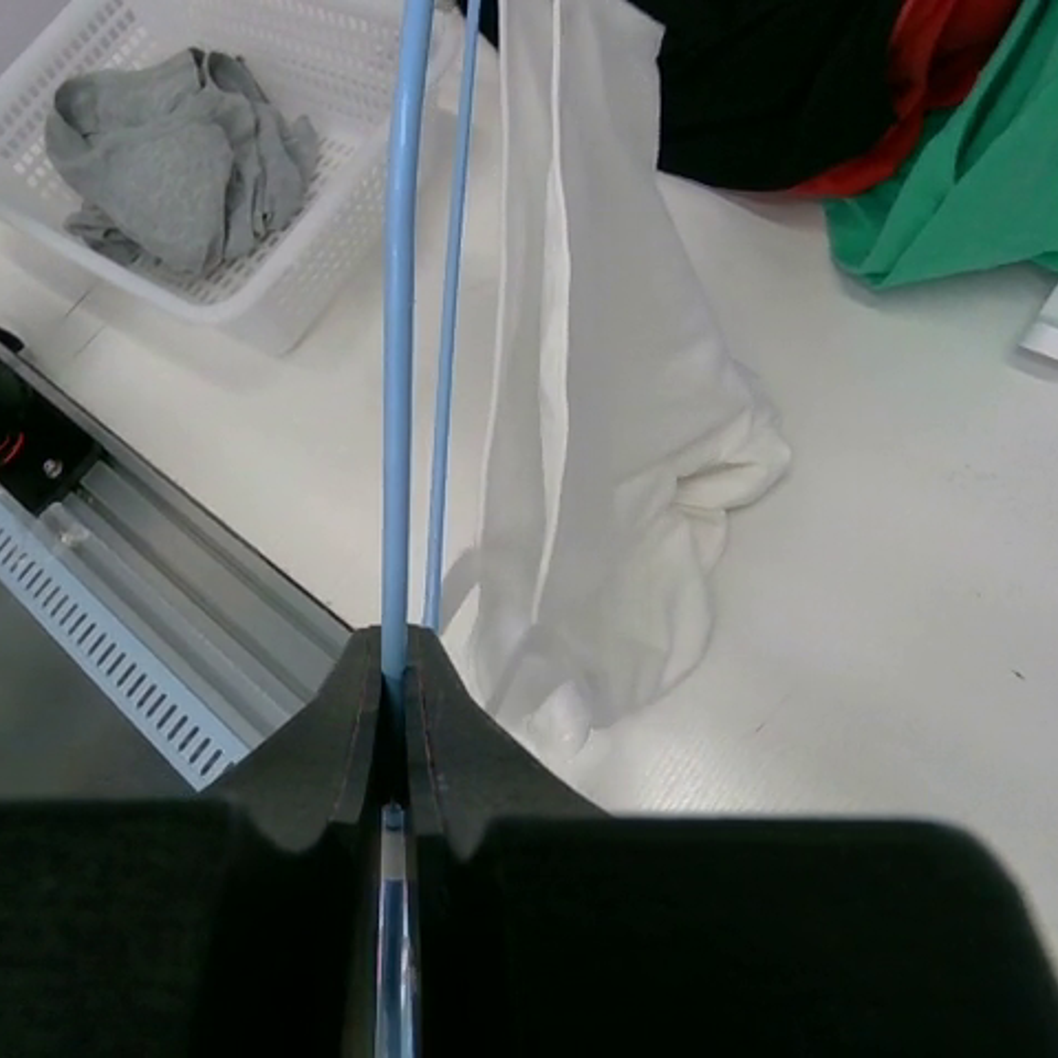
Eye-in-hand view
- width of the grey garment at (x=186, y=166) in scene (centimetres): 18.6
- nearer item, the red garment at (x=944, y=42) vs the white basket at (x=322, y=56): red garment
